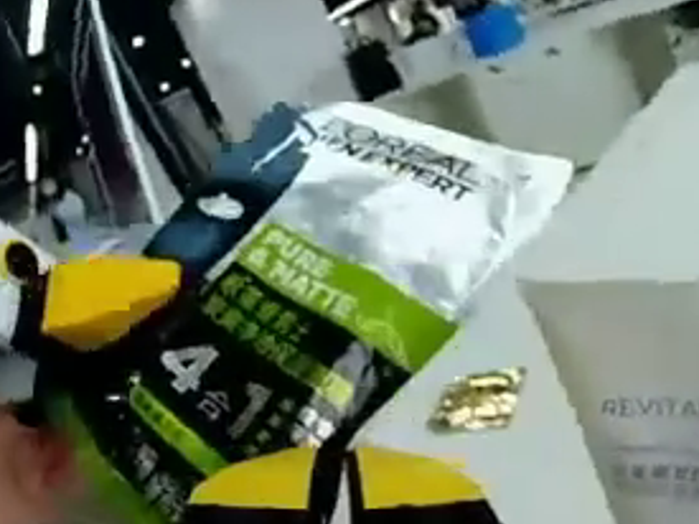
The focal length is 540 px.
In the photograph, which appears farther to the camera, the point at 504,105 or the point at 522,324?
the point at 504,105

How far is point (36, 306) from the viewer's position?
0.15 meters

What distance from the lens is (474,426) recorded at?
0.35 m

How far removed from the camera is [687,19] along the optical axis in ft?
9.03

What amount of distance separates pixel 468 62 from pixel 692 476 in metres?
3.20

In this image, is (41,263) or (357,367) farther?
(41,263)

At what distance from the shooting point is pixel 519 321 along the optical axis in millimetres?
443

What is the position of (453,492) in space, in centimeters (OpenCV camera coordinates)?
(1.9, 4.2, 8.9)

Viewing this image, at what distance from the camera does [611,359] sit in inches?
3.59

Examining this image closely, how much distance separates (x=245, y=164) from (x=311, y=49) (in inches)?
178.03

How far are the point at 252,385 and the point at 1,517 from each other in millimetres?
156

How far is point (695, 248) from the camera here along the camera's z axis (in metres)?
0.39

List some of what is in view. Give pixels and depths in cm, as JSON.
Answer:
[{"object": "white Revitalift tube", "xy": [682, 428], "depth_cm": 8.4}]

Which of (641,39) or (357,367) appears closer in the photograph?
(357,367)

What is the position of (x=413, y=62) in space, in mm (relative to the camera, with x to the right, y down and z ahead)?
(419, -1291, 3304)

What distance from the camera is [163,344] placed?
0.15m

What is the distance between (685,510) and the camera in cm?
8.9

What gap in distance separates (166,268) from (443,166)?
0.303 ft
